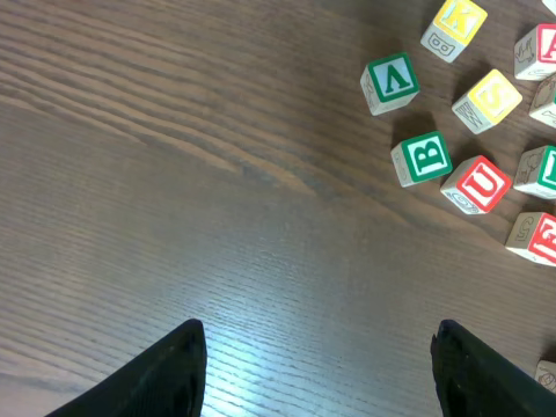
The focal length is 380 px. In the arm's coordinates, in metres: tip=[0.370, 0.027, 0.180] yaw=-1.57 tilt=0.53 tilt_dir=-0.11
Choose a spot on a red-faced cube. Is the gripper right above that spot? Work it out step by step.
Red-faced cube: at (474, 189)
Where the gripper would land: (299, 271)
Gap right in the image ~ 0.119 m
Gap up in the image ~ 0.060 m
Image right, in the arm's axes = (cos(yaw), sin(yaw)) = (cos(-1.57), sin(-1.57)) = (0.001, -1.000)
Image up, in the arm's axes = (-sin(yaw), cos(yaw)) = (1.000, 0.001)
Move = gap right * image right + gap up * image up = 0.119 * (0.001, -1.000) + 0.060 * (1.000, 0.001) = (0.060, -0.119) m
New position = tip + move = (0.370, 0.027) + (0.060, -0.119) = (0.430, -0.092) m
Distance to move = sqrt(0.060**2 + (-0.119)**2) = 0.133 m
Lined up (within 0.02 m)? 0.133 >= 0.02, so no
